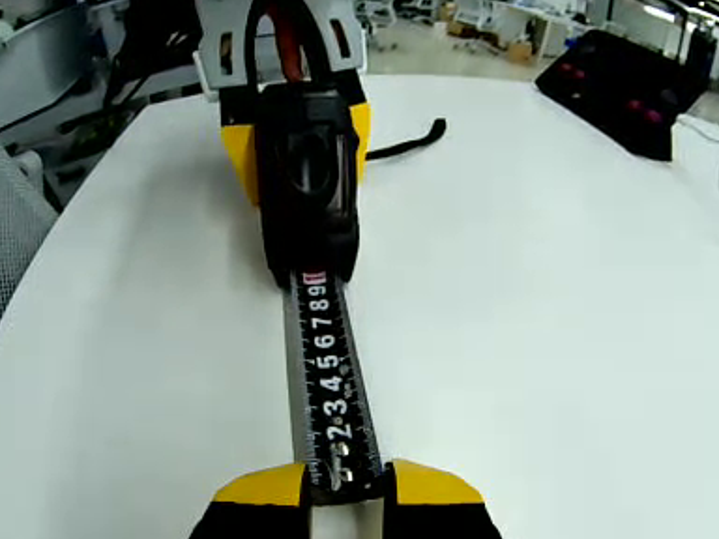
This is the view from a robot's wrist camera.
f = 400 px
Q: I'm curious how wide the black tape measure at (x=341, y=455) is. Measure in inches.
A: 0.9
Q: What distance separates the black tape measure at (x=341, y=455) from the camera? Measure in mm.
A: 116
